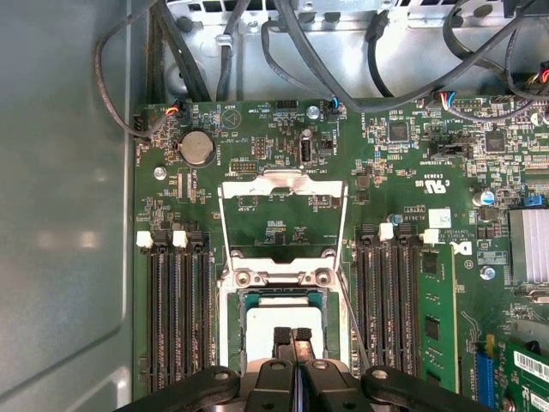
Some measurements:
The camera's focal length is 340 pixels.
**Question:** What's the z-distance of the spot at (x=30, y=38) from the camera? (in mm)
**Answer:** 129 mm

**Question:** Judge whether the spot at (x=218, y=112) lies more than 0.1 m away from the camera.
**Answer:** Yes

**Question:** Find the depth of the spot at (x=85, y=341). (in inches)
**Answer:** 6.3 in

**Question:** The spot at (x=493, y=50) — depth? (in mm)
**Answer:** 209 mm

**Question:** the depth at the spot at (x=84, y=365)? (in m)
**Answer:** 0.158 m

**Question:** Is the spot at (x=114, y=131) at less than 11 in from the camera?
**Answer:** Yes

